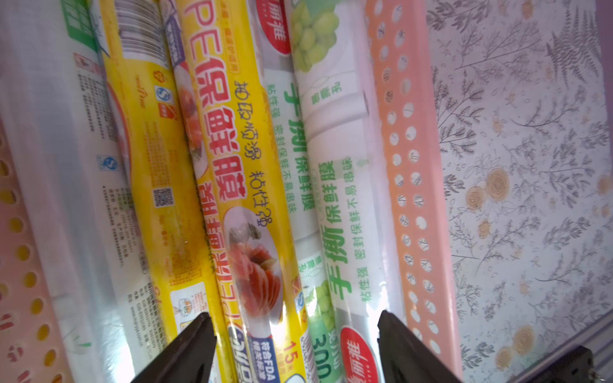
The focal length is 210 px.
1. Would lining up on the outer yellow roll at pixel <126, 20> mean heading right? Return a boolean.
false
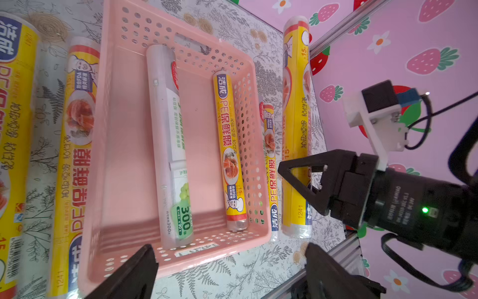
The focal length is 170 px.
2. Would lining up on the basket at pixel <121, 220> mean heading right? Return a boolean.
false
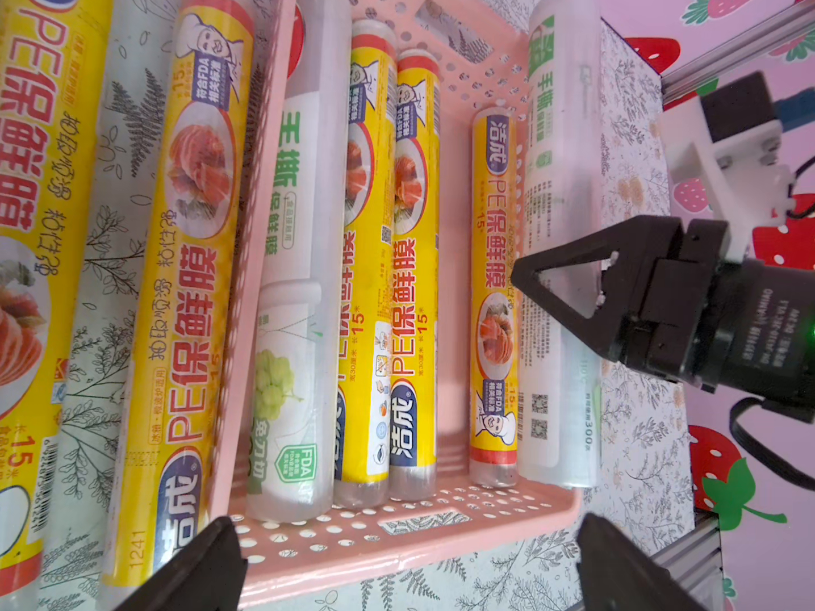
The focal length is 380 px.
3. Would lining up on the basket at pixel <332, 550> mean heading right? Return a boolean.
false
